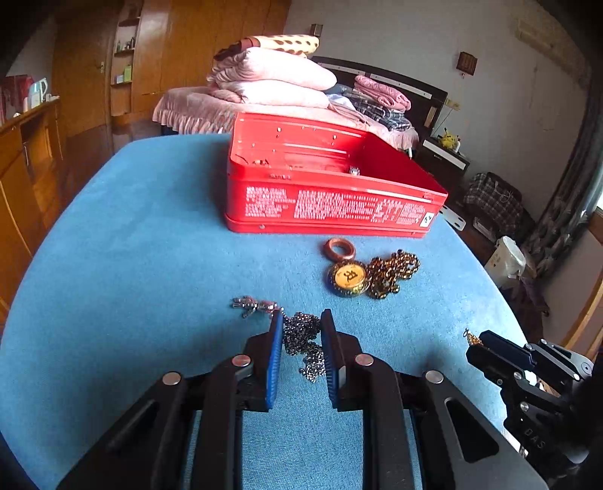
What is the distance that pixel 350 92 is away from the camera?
1.543 metres

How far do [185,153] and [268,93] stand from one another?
897 mm

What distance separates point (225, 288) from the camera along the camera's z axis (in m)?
0.163

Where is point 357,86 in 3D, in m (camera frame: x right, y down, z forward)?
(0.459, -1.386, 1.477)

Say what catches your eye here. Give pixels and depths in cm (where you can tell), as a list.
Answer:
- silver chain [303,343]
- open red tin box [331,203]: 20.4 cm
- copper ring [340,249]
- gold medallion [348,279]: 18.3 cm
- brown bead chain [392,273]

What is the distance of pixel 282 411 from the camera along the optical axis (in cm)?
11.0

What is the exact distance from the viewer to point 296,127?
1.142 ft

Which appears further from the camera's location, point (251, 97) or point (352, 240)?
point (251, 97)

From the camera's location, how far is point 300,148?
14.79 inches

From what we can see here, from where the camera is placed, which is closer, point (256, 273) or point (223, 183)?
point (256, 273)

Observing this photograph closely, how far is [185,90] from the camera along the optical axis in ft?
4.179

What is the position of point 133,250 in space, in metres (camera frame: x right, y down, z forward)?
(-0.148, -0.006, 0.165)

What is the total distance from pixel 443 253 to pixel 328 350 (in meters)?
0.249

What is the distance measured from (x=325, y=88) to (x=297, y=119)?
1.159m

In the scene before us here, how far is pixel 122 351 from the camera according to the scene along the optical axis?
107mm

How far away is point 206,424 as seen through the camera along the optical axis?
0.043 metres

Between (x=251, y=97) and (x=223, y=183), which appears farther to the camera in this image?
(x=251, y=97)

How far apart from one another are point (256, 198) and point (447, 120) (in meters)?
2.564
